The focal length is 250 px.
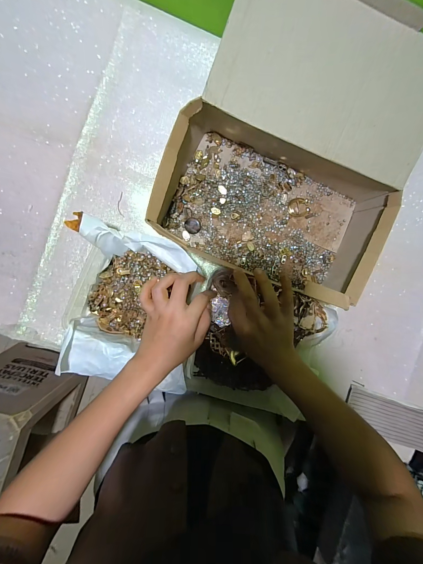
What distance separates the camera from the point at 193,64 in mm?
411

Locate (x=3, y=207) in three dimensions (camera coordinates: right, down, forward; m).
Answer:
(-0.332, -0.123, 0.418)

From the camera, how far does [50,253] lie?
433mm

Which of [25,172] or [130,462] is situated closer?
[130,462]

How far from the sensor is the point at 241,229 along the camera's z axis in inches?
17.30

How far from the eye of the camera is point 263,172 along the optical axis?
0.430 metres

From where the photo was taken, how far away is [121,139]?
0.421 m

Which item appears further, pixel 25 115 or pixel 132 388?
pixel 25 115

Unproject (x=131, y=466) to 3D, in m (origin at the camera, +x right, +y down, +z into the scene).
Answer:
(-0.085, 0.200, 0.290)

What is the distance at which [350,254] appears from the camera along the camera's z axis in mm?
404

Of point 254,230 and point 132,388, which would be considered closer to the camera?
point 132,388

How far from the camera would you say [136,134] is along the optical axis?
421mm

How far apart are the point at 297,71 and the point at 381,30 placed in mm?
122

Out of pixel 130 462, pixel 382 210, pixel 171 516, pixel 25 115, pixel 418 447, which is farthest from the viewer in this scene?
pixel 418 447

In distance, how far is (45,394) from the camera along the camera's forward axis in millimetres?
882

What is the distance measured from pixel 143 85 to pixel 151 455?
55.1cm

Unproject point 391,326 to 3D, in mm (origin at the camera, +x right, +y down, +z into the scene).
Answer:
(357, 86, 466)

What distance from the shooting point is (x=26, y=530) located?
0.249 meters

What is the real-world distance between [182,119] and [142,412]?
0.468m

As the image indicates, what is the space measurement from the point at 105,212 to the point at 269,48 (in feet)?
1.122

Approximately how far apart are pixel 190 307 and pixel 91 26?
49.7 centimetres

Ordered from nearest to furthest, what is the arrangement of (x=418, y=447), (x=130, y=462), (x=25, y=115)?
(x=130, y=462) → (x=25, y=115) → (x=418, y=447)

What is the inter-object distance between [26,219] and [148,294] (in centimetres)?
27.2
